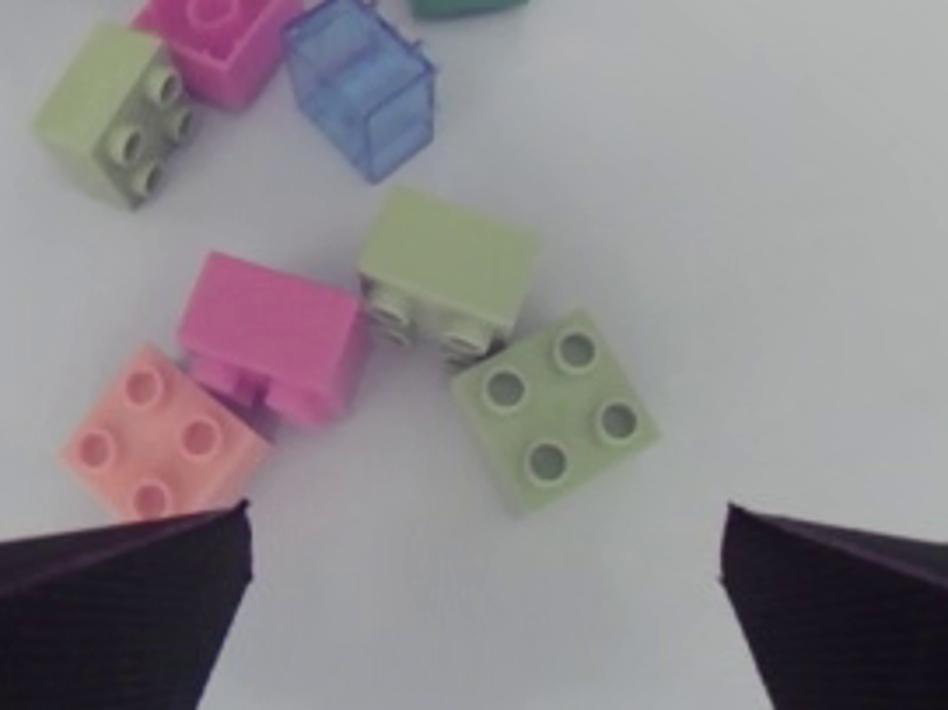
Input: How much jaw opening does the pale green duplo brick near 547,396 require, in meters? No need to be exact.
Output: 0.03
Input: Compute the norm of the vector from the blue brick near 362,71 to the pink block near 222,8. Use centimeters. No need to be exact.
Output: 5
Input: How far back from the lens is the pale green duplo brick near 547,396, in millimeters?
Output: 155
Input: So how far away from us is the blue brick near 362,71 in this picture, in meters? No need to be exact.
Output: 0.16
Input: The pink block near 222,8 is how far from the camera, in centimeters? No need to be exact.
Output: 18
